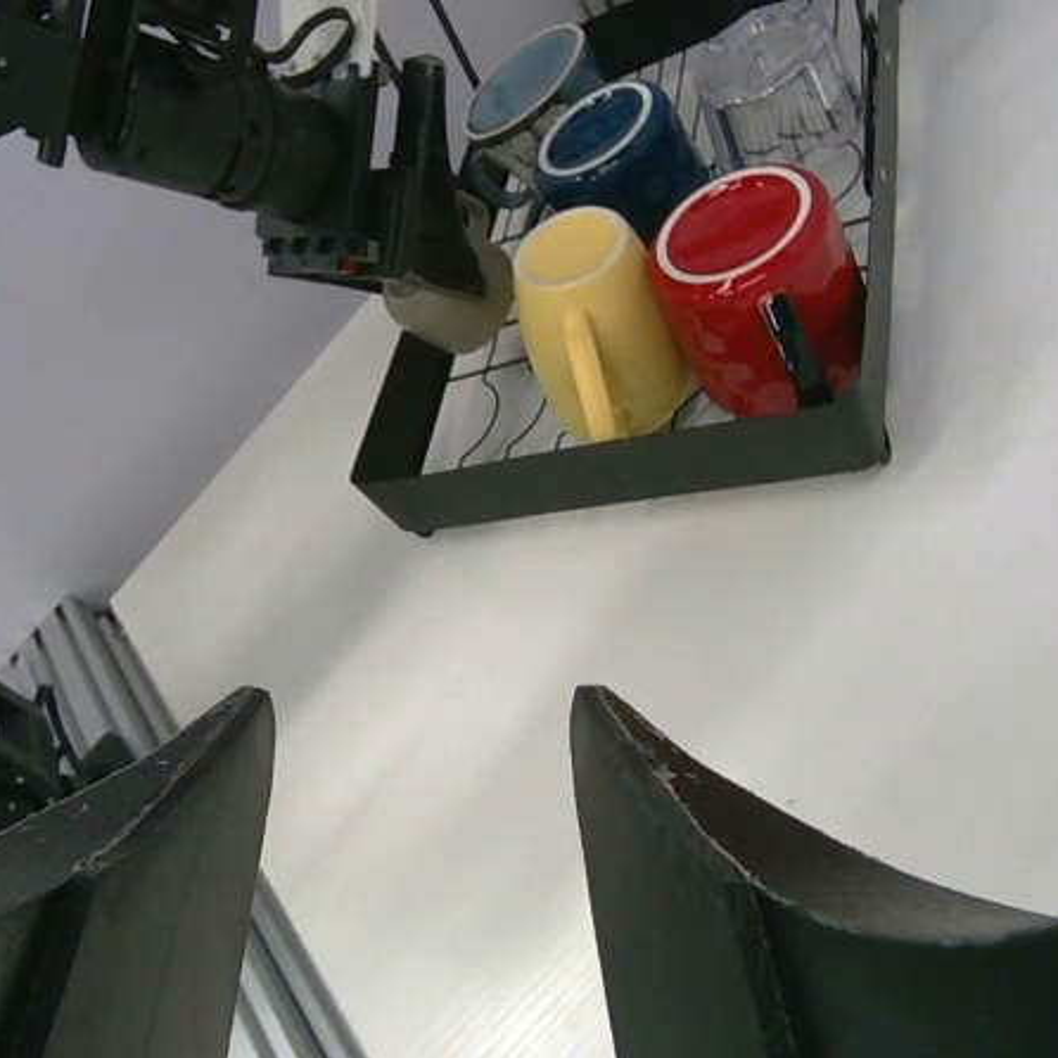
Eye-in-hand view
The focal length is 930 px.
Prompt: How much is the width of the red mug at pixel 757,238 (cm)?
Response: 8.2

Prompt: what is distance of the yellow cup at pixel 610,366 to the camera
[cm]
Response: 45.8

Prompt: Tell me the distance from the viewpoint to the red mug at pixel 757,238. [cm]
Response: 40.1

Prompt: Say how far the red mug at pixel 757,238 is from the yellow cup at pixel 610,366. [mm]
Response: 90

